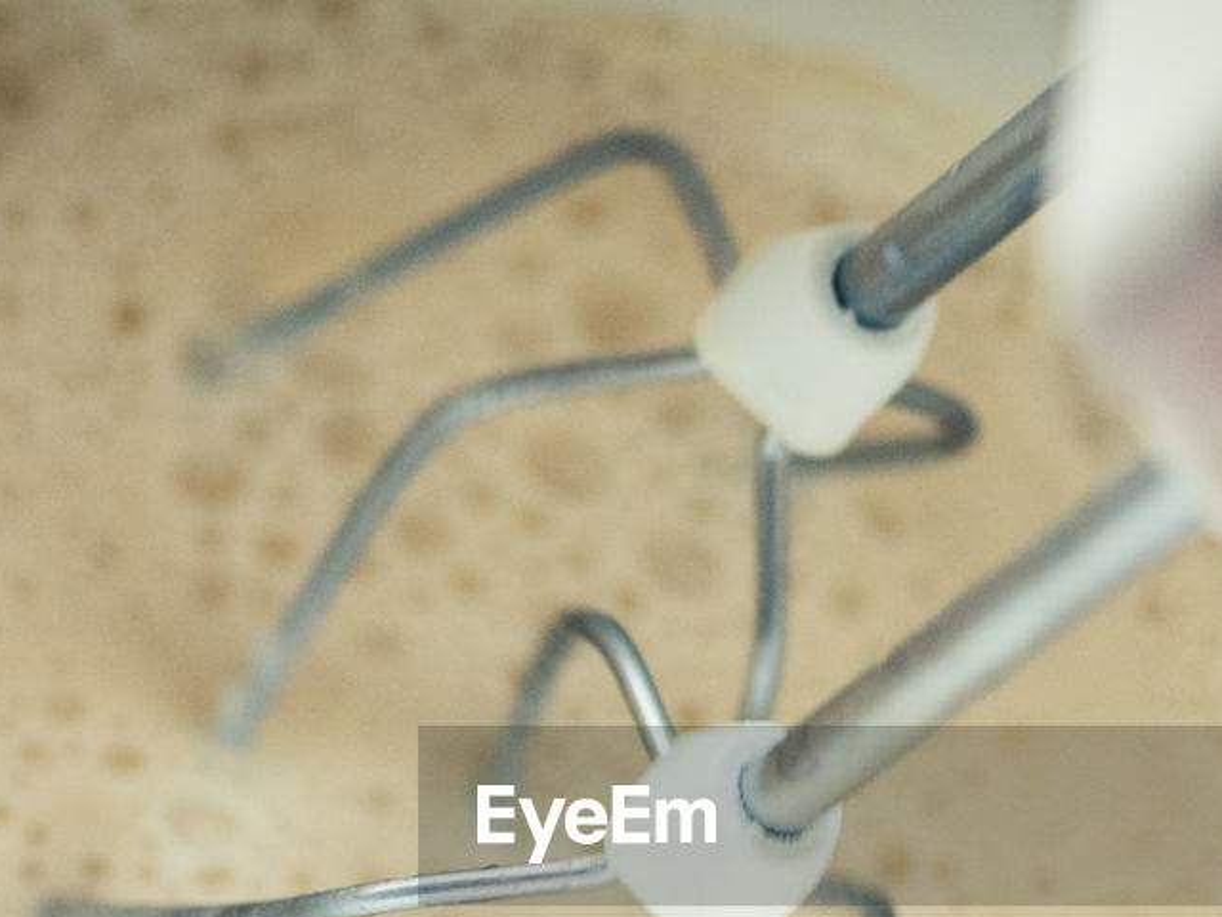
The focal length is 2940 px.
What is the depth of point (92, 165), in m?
0.277
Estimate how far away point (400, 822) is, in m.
0.270
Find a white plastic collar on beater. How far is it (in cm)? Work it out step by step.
Position in the image: (804, 342)
Edge pixels: (734, 270), (871, 411)
Apparent span = √((871 − 734)² + (411 − 270)²) = 197 px
Real span ≈ 1.5 cm
Depth = focal length × real span / apparent span = 2940 × 1.5 / 197 = 22.4 cm
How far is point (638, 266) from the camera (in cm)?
28.5
